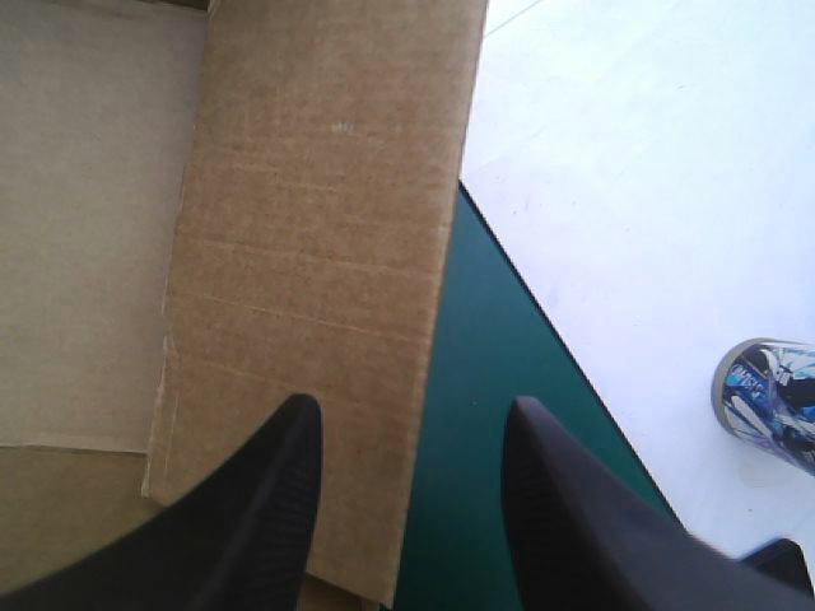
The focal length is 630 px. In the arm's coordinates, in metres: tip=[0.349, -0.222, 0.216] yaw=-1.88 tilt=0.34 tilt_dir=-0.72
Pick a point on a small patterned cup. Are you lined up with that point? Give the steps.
Small patterned cup: at (771, 388)
Spot straight below the gripper: (359, 332)
Error right in the image ≈ 0.177 m
Error up in the image ≈ -0.021 m
Image right, in the arm's axes = (cos(yaw), sin(yaw)) = (cos(-1.88), sin(-1.88)) = (-0.304, -0.953)
Image up, in the arm's axes = (-sin(yaw), cos(yaw)) = (0.953, -0.304)
Move = error right × image right + error up × image up = 0.177 × (-0.304, -0.953) + (-0.021) × (0.953, -0.304) = (-0.074, -0.162) m
Goal = tip + move = (0.349, -0.222) + (-0.074, -0.162) = (0.275, -0.384) m
Distance to move = √((-0.074)² + (-0.162)²) = 0.178 m
Lined up (within 0.02 m)? 0.178 ≥ 0.02, so no
